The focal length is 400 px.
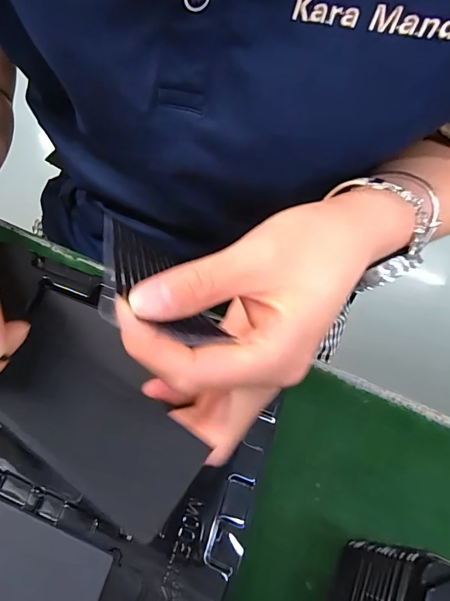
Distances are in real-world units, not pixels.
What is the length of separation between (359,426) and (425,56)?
0.197m

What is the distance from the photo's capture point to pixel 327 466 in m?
0.252

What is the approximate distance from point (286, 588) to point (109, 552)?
9.5 centimetres

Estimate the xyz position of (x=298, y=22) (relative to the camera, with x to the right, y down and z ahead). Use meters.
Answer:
(0.029, -0.125, 0.195)

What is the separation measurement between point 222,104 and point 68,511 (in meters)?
0.233

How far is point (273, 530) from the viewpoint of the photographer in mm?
232

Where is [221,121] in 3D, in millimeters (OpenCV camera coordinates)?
(-6, -98, 229)

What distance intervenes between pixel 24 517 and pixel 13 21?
28.3 centimetres

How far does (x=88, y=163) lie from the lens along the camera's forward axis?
0.302m

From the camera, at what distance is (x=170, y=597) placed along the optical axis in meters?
0.188

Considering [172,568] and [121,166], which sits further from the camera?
[121,166]

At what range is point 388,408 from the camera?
27.4cm

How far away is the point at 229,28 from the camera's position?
19.5 cm

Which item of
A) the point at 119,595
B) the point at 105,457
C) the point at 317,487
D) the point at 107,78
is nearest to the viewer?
the point at 105,457

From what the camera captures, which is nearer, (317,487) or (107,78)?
(107,78)

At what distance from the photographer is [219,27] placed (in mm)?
194

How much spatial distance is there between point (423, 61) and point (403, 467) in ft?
0.688

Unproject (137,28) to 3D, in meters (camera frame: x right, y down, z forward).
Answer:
(-0.045, -0.132, 0.194)

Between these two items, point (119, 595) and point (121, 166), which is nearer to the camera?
point (119, 595)

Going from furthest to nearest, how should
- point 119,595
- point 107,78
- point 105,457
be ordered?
point 107,78
point 119,595
point 105,457

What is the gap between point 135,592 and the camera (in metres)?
0.187

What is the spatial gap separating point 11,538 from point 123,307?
146 millimetres

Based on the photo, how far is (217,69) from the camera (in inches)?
8.20
